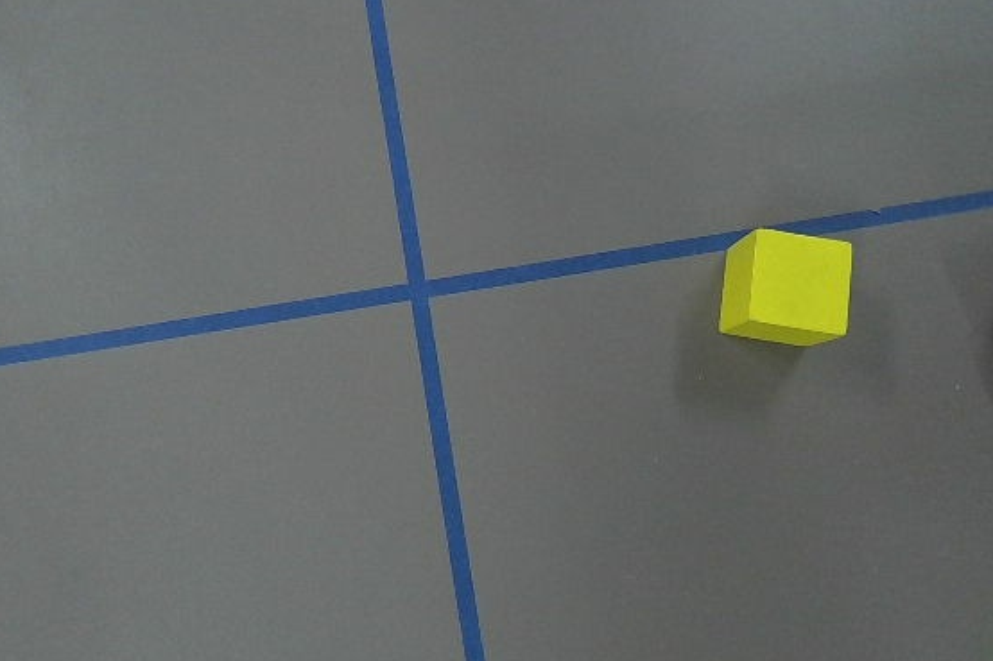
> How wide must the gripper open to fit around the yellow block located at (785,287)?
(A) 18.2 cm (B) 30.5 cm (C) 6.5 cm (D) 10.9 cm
(C)
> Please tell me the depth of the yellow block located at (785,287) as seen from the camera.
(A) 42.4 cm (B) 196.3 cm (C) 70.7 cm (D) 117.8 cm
(A)
